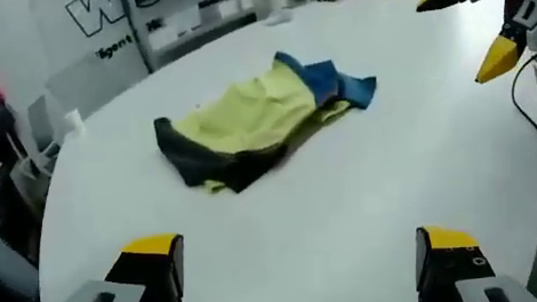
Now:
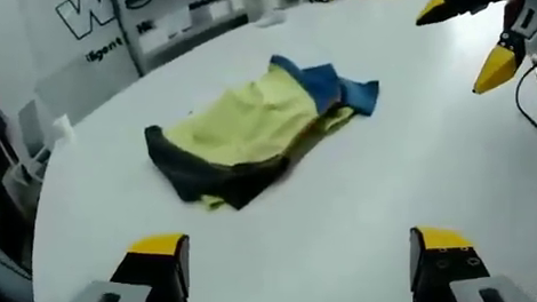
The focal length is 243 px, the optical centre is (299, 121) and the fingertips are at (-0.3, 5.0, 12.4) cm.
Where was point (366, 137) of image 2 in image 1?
[364, 130]
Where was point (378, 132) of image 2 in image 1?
[376, 125]
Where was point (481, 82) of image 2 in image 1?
[483, 73]
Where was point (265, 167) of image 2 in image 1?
[265, 154]
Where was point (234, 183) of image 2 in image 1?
[236, 169]
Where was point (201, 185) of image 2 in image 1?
[204, 170]
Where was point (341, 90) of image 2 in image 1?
[338, 85]
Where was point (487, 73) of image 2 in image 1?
[489, 64]
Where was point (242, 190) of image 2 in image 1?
[243, 175]
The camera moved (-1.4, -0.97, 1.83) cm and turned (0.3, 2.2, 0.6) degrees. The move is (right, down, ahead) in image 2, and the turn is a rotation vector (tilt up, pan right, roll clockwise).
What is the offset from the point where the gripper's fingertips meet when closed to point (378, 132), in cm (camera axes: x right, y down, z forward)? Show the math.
Match in image 1: (376, 125)
Lens distortion: too large to triangulate
Depth: about 30.2 cm
Right of the camera: about 10.2 cm
Down from the camera: about 1.3 cm
Offset = (right, down, depth) - fingertips = (10.2, 1.3, 30.2) - (-0.3, 5.0, 12.4) = (10.5, -3.7, 17.8) cm
If I closed now, would that point be between the fingertips? no
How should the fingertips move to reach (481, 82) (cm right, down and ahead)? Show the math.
Match in image 1: (483, 73)
Lens distortion: too large to triangulate
Depth: about 15.4 cm
Right of the camera: about 14.7 cm
Down from the camera: about -3.1 cm
Offset = (right, down, depth) - fingertips = (14.7, -3.1, 15.4) - (-0.3, 5.0, 12.4) = (15.0, -8.1, 3.0) cm
If I closed now, would that point be between the fingertips? no
